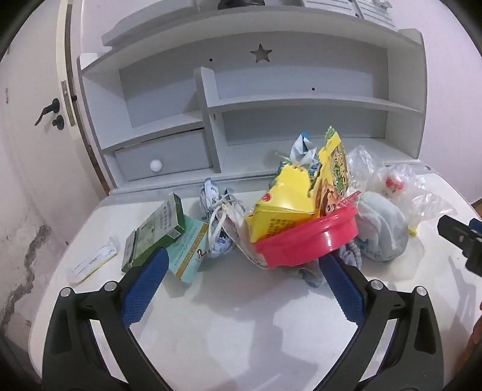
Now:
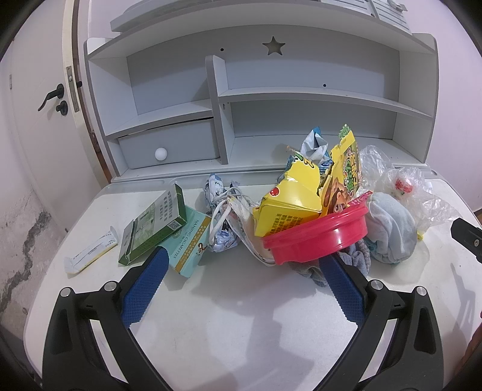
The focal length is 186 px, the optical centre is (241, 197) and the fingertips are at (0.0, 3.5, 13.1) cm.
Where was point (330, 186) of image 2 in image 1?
[320, 187]
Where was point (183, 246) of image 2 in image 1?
[183, 253]
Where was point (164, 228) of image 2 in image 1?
[165, 236]
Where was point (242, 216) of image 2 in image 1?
[237, 222]
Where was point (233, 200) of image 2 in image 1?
[228, 206]
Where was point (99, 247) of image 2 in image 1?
[99, 257]
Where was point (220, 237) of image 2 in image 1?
[217, 244]
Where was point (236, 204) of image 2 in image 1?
[231, 211]
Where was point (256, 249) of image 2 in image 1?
[251, 253]
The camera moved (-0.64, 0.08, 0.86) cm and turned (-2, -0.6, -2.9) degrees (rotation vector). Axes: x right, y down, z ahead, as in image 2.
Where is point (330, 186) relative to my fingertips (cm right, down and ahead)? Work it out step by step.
Match in image 1: (320, 187)
Lens distortion: too large to triangulate
Depth by eye ≈ 13.0 cm
Right of the camera ≈ 6.7 cm
Down from the camera ≈ -0.8 cm
Offset = (right, down, depth) - fingertips = (6.7, -0.8, 13.0) - (0.0, 3.5, 13.1) = (6.7, -4.3, -0.1) cm
Would closing now pinch that exact spot? no
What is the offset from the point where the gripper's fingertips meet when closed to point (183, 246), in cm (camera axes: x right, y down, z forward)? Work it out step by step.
Match in image 1: (183, 253)
Lens distortion: small
With the camera's turn undone = (183, 253) rotated by (2, 0.6, 2.9) degrees = (183, 243)
Disparity in y = 243 - 246 = -3 px, too small to triangulate
Depth by eye ≈ 14.8 cm
Right of the camera ≈ -5.0 cm
Down from the camera ≈ 4.2 cm
Offset = (right, down, depth) - fingertips = (-5.0, 4.2, 14.8) - (0.0, 3.5, 13.1) = (-5.0, 0.7, 1.7) cm
Would closing now pinch that exact spot? no
